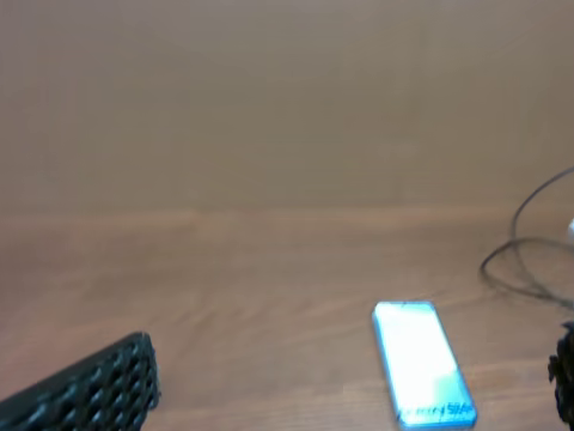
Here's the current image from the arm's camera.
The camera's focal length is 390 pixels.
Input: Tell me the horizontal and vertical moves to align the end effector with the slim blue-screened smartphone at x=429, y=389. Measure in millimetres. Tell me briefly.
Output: 83 mm to the right and 245 mm down, roughly.
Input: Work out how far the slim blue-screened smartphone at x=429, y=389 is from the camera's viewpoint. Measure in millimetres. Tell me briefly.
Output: Estimated at 377 mm.
